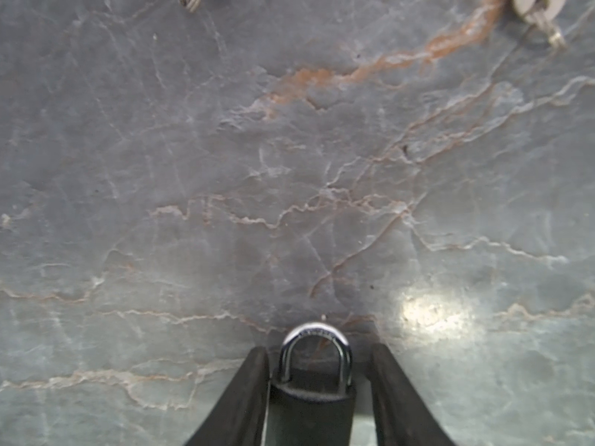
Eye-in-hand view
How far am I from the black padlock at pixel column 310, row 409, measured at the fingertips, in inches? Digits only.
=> 0.5
